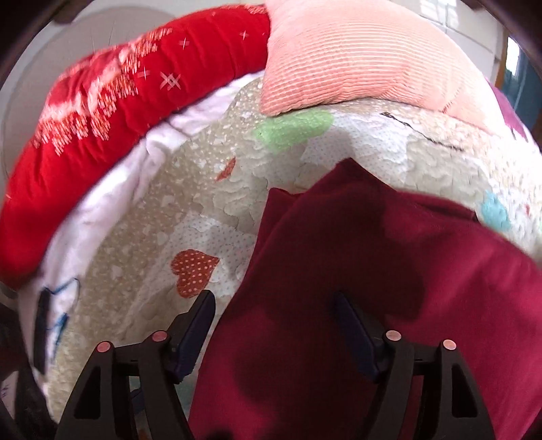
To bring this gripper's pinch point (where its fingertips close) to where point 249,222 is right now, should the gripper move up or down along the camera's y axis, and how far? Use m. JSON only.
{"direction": "up", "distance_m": 0.051}

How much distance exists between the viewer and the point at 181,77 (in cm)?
23.3

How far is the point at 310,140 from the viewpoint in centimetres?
19.3

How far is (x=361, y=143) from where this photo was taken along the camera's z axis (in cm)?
17.9

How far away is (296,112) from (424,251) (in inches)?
8.12

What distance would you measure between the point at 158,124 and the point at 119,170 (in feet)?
0.35

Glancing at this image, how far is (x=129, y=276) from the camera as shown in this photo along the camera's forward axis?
167 millimetres

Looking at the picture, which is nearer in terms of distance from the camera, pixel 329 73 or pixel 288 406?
pixel 288 406

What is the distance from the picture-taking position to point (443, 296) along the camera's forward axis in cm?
9.3

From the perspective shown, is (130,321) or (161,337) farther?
(130,321)

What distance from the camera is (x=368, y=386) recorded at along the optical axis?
8.2 cm

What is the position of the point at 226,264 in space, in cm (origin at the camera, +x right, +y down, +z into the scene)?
(-3.5, 1.9, 15.7)

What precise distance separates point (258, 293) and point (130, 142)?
329 mm

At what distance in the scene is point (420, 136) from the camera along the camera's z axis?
0.17m

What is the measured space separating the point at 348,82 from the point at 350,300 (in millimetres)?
226

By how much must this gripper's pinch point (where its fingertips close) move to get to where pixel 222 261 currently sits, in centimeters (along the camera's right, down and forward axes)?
(-4.0, -2.0, 2.9)

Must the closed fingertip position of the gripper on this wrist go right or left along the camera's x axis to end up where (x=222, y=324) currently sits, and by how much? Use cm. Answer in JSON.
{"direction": "left", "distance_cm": 2.8}

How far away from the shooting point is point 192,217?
0.605 feet

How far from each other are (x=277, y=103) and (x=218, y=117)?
12.0 centimetres

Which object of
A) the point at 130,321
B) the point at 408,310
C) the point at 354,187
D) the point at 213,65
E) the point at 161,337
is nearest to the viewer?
the point at 161,337

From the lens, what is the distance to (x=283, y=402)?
8.5 centimetres

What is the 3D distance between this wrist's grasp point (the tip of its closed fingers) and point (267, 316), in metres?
0.03

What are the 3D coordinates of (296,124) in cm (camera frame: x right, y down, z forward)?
(2.8, -12.9, 20.6)

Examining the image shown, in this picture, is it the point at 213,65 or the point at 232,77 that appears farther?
the point at 232,77

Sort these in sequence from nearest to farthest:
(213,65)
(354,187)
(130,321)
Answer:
1. (354,187)
2. (130,321)
3. (213,65)

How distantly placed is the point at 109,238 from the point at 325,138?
0.26m

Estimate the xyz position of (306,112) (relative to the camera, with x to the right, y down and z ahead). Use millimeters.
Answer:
(41, -151, 212)
